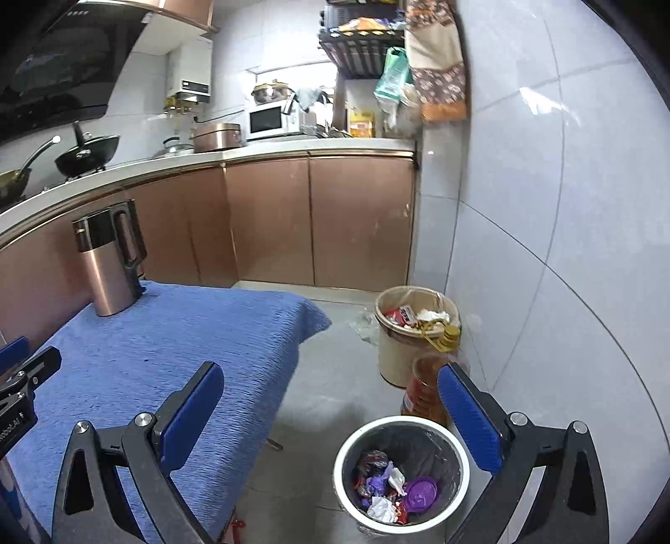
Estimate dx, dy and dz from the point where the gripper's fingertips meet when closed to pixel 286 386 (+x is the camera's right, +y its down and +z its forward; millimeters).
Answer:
(-69, 107, 238)

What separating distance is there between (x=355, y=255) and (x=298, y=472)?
36.34 inches

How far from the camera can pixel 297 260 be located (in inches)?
49.66

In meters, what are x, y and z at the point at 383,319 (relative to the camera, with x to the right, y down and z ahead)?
(0.153, 0.082, 0.738)

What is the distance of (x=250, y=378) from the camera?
12.02 inches

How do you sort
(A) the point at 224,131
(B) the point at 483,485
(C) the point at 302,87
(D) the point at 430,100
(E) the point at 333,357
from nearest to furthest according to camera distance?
(B) the point at 483,485
(D) the point at 430,100
(E) the point at 333,357
(C) the point at 302,87
(A) the point at 224,131

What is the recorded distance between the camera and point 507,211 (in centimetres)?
42.3

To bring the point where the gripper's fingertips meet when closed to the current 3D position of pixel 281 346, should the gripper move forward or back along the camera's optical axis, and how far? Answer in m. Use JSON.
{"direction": "forward", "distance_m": 0.251}

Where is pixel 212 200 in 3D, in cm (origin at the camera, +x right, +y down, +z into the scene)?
(-55.6, -42.7, 107.0)

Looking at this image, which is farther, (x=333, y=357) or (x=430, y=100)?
(x=333, y=357)

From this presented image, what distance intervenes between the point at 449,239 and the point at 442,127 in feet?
1.36

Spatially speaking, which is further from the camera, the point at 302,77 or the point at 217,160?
the point at 302,77

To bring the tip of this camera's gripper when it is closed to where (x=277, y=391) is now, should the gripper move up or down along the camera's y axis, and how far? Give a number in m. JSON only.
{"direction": "down", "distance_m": 0.105}

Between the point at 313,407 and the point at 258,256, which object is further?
the point at 258,256

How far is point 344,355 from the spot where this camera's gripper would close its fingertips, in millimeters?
907

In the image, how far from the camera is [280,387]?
0.35 m

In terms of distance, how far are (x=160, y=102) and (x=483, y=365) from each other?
2.04 metres

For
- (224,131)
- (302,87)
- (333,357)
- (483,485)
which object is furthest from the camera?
(224,131)

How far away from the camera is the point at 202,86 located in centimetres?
116.8

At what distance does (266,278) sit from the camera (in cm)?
135.6

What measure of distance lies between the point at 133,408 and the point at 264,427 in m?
0.18

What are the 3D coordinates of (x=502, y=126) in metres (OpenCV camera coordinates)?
(0.372, -0.358, 0.379)

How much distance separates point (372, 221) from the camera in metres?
1.09

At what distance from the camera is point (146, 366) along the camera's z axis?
31.2cm

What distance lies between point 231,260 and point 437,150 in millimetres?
1103

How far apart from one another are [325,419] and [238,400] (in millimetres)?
552

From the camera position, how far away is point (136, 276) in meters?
0.49
